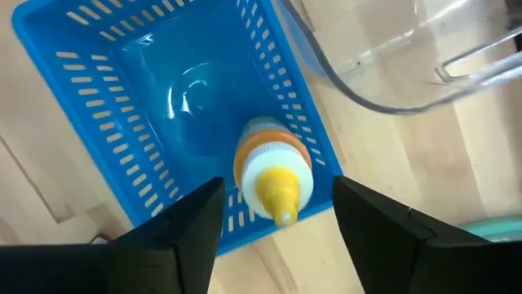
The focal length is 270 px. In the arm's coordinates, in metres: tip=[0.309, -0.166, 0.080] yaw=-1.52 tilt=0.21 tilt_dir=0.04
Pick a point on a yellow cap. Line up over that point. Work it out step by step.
Yellow cap: pixel (278, 187)
Going straight down, the gripper lands at: (284, 191)
Offset right in the picture ~ -0.004 m
Offset up in the picture ~ 0.008 m
Picture right, in the arm's axes = (cos(yaw), sin(yaw)) = (cos(-1.52), sin(-1.52)) = (0.051, -0.999)
Picture up, in the arm's axes = (-sin(yaw), cos(yaw)) = (0.999, 0.051)
Move = offset right * picture right + offset up * picture up = -0.004 * (0.051, -0.999) + 0.008 * (0.999, 0.051) = (0.008, 0.004) m
Goal = tip + move = (0.309, -0.166) + (0.008, 0.004) = (0.317, -0.162) m
Length of the move = sqrt(0.008**2 + 0.004**2) = 0.009 m
Lined up before moving (within 0.02 m)? 0.009 < 0.02, so yes
